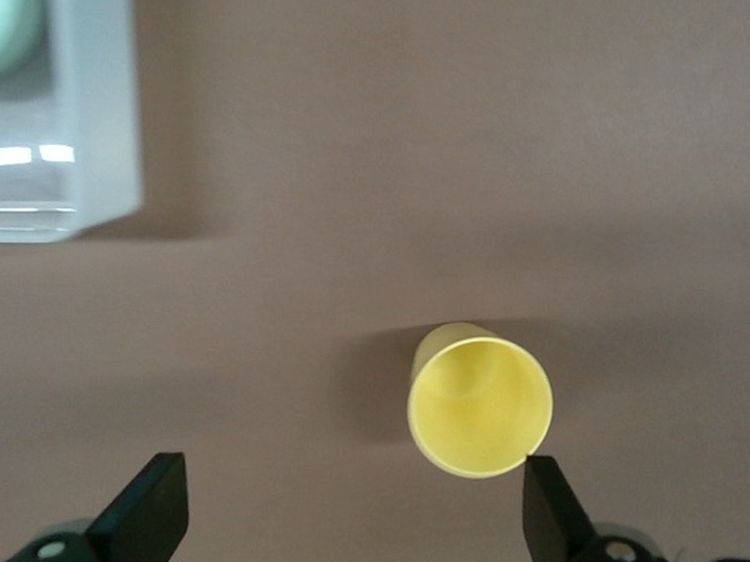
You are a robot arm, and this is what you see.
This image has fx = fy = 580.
Prompt: In order to align with the cup at pixel (480, 392), should the arm translate left or right? Reply in plain English.
Response: Easy: right.

Prompt: In the approach direction, what's the distance between the fingertips and the cup at pixel (480, 392), in m? Reply in plain English.
Response: 0.213 metres or so.

